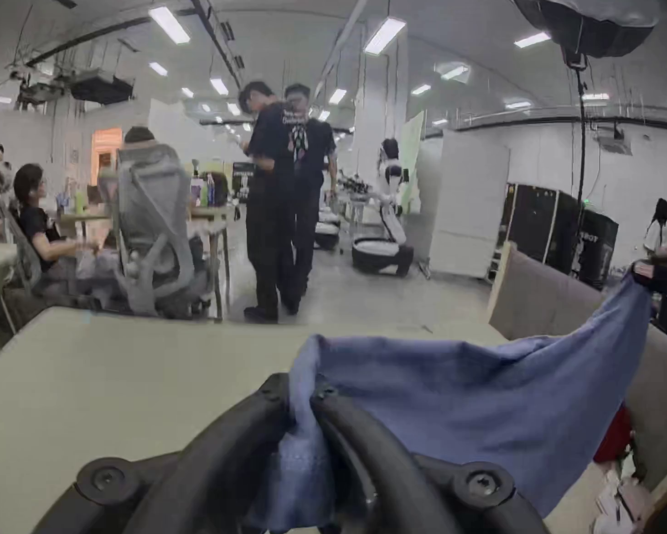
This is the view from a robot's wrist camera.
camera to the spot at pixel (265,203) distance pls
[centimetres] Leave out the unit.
153.2
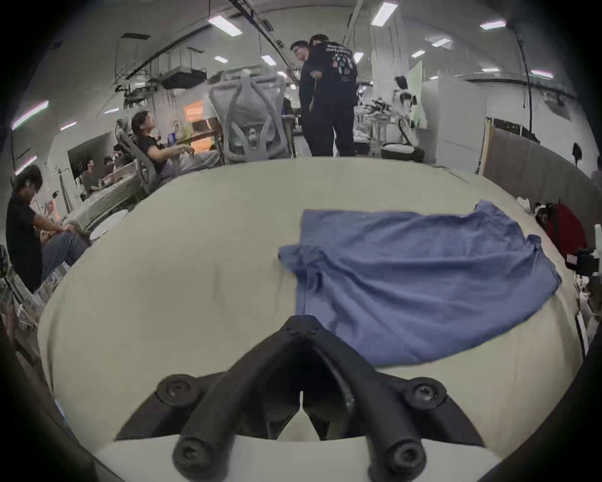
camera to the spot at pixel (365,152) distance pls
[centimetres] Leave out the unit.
313.4
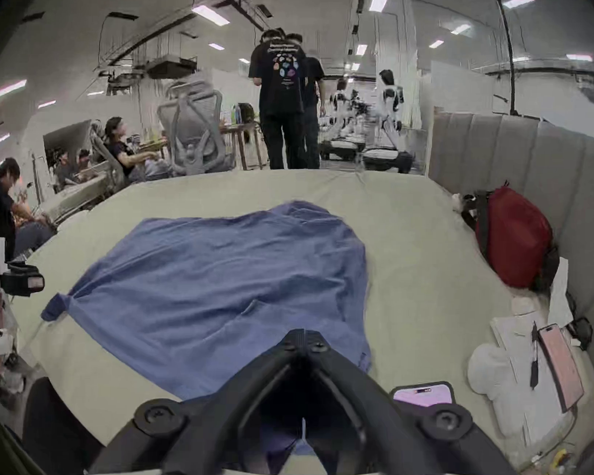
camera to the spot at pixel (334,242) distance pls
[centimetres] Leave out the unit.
44.1
